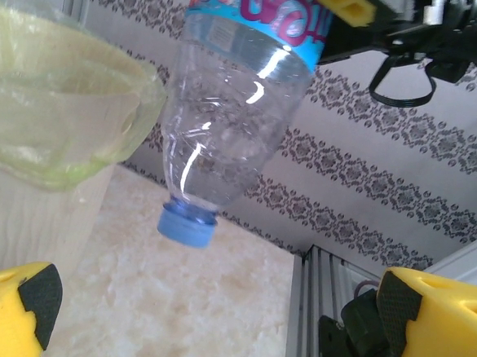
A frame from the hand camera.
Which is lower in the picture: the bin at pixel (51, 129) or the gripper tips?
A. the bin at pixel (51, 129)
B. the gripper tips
B.
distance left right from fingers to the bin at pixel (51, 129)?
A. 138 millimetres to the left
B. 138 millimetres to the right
A.
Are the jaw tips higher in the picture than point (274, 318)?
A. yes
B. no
A.
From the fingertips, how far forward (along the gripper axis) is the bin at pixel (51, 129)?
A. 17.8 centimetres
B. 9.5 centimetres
A.
